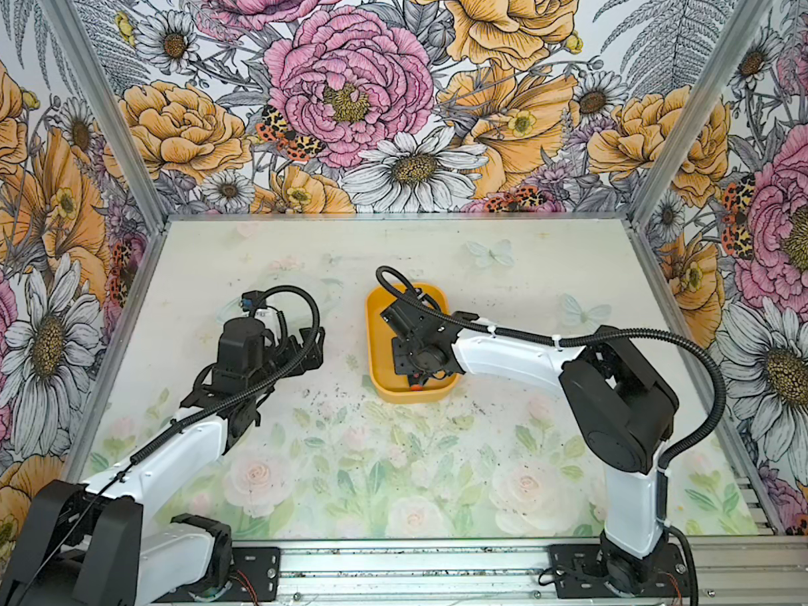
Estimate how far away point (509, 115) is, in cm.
106.6
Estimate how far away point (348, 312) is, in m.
1.078
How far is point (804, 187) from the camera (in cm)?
79.9
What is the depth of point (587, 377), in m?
0.509
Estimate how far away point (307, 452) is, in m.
0.874
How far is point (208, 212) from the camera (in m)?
1.274
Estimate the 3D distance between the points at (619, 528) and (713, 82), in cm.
83.7
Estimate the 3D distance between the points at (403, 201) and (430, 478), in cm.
65.9
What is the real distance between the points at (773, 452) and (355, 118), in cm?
98.0
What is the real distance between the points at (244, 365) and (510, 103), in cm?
75.0
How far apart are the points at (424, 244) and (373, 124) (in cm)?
30.5
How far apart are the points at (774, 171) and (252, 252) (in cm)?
102.9
